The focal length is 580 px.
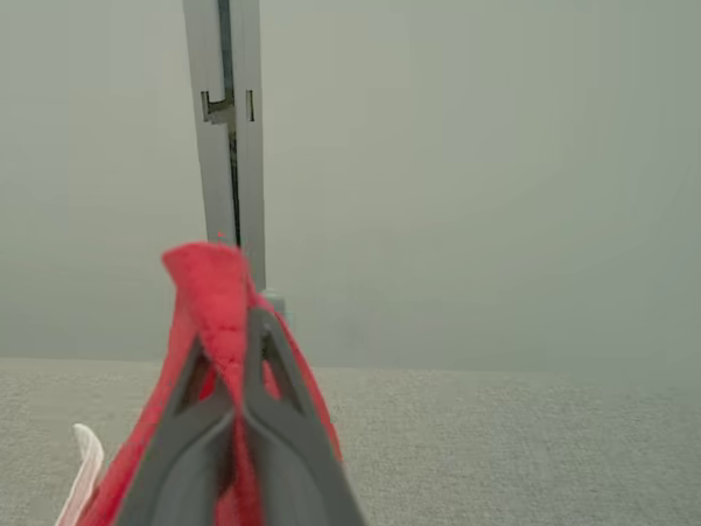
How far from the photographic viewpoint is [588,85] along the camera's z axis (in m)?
0.672

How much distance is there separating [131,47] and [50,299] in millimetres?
380

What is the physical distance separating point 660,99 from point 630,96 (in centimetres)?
3.1

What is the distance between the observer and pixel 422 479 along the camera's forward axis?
1.167 ft

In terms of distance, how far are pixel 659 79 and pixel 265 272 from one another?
474 mm

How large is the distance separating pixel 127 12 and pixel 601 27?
48.8cm

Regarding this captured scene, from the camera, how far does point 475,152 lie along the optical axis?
2.294 feet

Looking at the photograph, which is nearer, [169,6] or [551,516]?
[551,516]

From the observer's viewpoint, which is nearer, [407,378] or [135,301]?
[407,378]

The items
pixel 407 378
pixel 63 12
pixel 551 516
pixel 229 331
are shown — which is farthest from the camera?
pixel 63 12

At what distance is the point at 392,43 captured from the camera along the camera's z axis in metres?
0.636

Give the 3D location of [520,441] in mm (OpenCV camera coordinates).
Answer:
(107, 115, 397)

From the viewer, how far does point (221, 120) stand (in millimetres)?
665

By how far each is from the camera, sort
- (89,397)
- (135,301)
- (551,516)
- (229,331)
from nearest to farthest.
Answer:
(229,331) < (551,516) < (89,397) < (135,301)

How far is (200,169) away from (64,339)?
35.4 cm

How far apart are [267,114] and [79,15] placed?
236mm

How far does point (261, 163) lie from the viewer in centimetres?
69.0

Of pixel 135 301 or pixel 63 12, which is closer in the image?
pixel 63 12

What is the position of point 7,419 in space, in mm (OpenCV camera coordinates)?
(-239, 111, 361)

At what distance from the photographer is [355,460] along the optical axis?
1.192ft

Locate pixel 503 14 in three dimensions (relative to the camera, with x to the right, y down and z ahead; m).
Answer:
(0.149, -0.250, 0.631)

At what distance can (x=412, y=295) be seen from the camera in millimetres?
791

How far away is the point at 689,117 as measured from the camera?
2.284 ft
